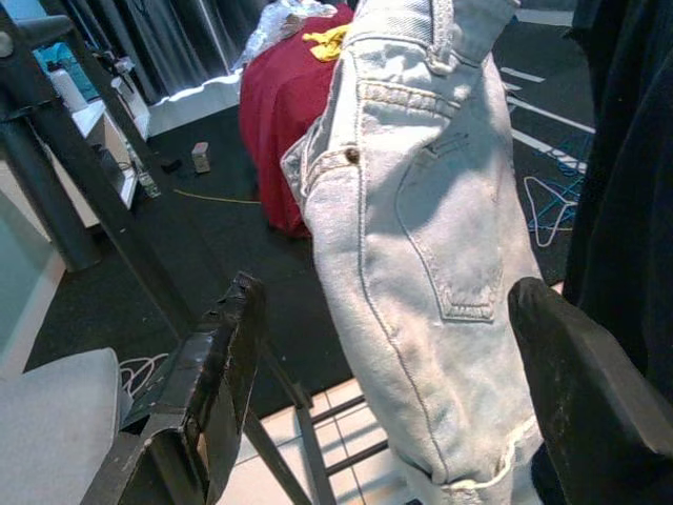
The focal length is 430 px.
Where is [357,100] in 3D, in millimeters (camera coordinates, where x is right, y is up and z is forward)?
(10, 81, 229)

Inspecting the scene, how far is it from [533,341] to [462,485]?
0.668 feet

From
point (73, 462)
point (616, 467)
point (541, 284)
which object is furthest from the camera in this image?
point (73, 462)

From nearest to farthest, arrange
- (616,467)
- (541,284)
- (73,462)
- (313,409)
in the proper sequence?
(616,467) → (541,284) → (73,462) → (313,409)

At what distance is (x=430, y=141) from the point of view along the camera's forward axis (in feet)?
0.812

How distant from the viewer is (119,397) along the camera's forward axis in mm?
698

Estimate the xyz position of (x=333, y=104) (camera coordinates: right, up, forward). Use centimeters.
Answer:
(-0.3, 8.3, 23.9)

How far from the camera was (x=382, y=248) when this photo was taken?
0.236 m

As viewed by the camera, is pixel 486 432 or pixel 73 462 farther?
pixel 73 462

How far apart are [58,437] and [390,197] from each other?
706mm

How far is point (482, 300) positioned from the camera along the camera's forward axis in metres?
0.286

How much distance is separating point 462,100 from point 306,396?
84.2 cm

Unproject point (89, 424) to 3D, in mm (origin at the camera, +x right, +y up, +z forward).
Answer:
(-389, -271, 662)

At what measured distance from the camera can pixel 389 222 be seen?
241 mm

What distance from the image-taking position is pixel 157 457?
6.1cm

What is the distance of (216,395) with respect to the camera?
0.071m

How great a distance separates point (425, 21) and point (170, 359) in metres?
0.229

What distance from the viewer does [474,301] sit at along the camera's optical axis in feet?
0.923

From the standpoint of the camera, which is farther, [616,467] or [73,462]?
[73,462]

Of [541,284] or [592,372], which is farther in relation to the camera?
[541,284]

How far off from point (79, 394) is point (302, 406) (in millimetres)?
438

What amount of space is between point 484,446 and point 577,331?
8.68 inches

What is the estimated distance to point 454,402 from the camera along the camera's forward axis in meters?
0.255
